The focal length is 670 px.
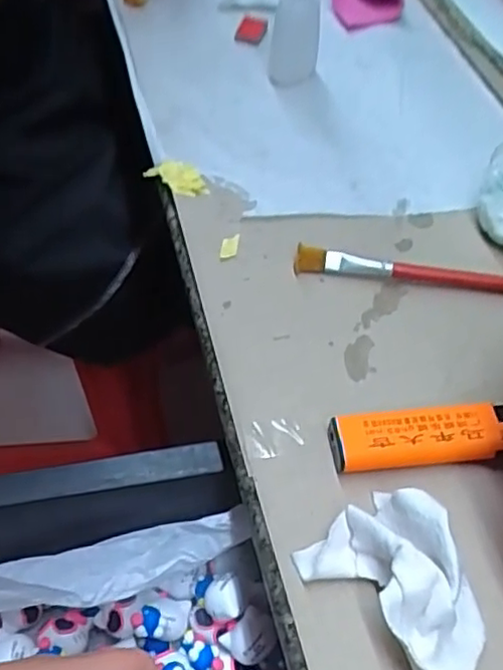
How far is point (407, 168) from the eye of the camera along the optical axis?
406mm

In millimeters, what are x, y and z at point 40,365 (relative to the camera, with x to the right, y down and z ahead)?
(-372, 54, 1158)

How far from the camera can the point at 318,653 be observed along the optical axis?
0.229 meters

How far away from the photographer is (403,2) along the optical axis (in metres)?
0.514

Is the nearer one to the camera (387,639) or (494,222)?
(387,639)

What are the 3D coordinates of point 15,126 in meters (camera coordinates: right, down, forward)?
(-0.202, -0.178, 0.580)

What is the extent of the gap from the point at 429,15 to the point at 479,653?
448mm

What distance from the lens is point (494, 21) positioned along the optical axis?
0.549 m

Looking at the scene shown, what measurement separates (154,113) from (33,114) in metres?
0.211

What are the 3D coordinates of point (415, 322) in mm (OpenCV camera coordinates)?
(79, -5, 327)

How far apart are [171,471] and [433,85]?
12.87 inches

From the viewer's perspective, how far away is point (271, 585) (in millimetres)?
246

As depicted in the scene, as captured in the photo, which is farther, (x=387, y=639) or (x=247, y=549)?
(x=247, y=549)

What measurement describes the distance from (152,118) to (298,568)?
0.964 ft

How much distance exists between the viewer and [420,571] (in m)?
0.226

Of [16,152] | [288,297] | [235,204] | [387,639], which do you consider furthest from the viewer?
[16,152]

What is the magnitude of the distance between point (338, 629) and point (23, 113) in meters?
0.511

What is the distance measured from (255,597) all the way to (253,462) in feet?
0.291

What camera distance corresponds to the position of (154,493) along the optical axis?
0.328 metres

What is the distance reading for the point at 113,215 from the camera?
586 millimetres

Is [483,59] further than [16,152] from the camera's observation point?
No

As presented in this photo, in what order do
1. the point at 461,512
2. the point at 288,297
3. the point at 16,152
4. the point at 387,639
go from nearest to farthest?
the point at 387,639, the point at 461,512, the point at 288,297, the point at 16,152

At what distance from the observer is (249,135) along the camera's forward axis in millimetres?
419
